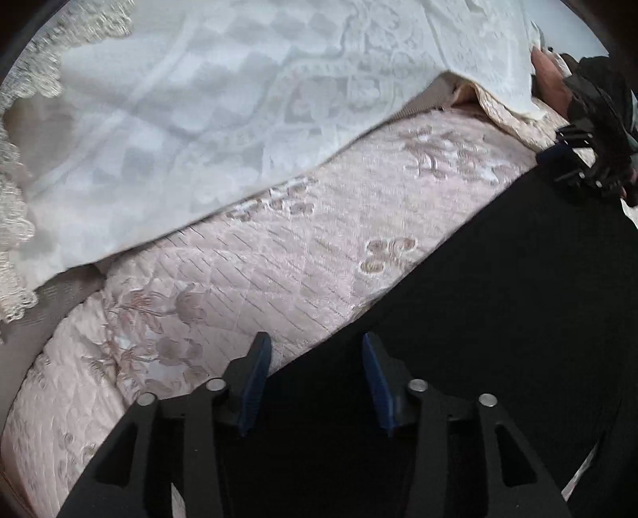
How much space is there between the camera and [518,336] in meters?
0.10

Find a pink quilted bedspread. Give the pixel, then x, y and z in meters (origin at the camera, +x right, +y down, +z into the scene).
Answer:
(247, 271), at (-0.043, -0.002, 0.154)

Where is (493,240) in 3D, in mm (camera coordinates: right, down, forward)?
(122, -23, 134)

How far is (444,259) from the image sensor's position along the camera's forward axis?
13.2cm

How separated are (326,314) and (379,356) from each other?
0.152ft

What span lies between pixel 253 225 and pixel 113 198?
0.12 metres

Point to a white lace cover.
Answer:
(199, 120)

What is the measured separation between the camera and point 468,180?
0.18 metres

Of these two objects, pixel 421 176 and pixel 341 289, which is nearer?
pixel 341 289

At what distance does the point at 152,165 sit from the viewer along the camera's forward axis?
0.445 ft

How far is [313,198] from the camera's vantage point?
18.2 cm

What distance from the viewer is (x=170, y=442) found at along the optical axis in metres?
0.06

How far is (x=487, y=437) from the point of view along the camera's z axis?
4.5 cm

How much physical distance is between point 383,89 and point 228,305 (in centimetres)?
24.5

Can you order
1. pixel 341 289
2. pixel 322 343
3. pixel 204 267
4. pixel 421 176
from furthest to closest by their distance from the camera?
pixel 421 176, pixel 204 267, pixel 341 289, pixel 322 343

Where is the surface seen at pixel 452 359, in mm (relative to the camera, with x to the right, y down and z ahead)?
(68, 42, 102)

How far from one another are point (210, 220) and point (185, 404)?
151 mm

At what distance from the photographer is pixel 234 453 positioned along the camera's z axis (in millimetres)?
94

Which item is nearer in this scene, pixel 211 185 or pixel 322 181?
pixel 211 185
